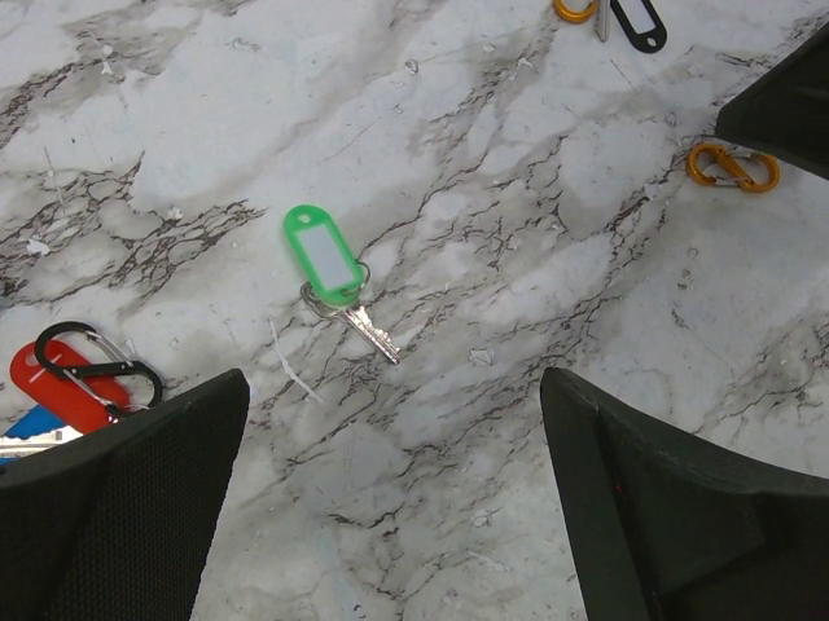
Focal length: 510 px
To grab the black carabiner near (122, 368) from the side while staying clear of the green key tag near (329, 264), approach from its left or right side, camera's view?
left
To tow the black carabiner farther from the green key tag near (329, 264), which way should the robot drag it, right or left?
left
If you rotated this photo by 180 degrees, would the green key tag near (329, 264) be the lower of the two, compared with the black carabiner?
yes
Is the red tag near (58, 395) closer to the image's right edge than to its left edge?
no
